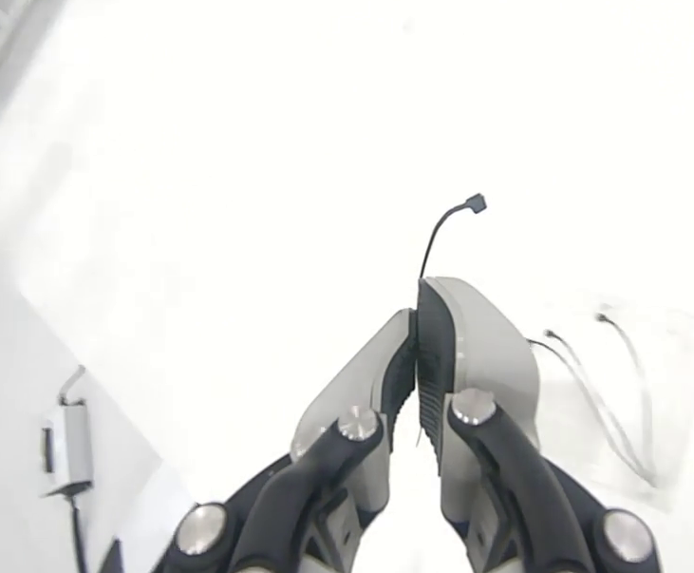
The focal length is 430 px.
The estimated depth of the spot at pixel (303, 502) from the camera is 7.1 centimetres.
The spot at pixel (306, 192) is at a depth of 36.5 centimetres.
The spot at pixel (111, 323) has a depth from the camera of 44.7 centimetres.
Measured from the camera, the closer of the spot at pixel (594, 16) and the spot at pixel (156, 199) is the spot at pixel (594, 16).
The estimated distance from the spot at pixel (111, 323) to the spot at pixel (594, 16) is 48.1 centimetres.
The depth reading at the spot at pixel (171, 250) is 43.1 centimetres.
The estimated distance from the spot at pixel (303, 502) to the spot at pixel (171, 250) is 39.7 centimetres.
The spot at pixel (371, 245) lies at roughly 32.0 centimetres from the camera.
